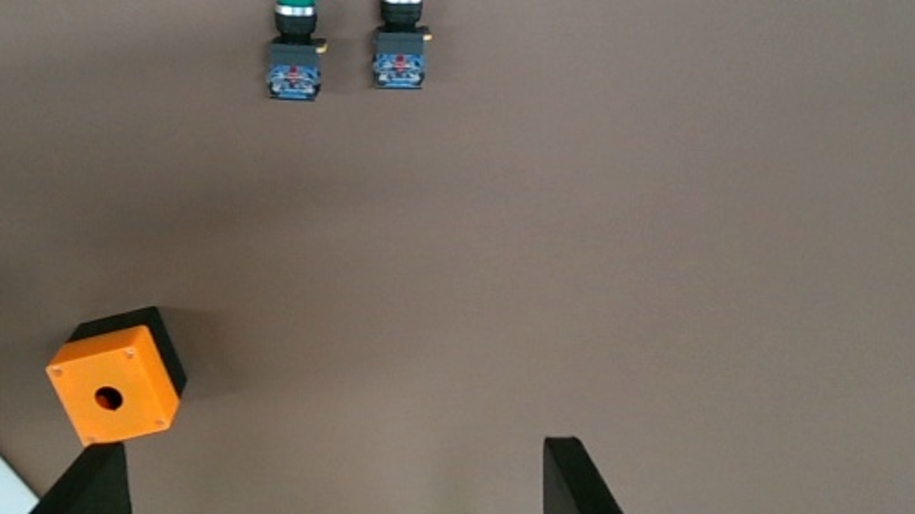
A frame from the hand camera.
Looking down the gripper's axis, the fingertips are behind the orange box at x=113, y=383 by 360 millimetres.
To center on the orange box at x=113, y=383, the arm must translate left.
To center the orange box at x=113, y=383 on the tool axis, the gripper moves 191 millimetres to the left and 127 millimetres down.
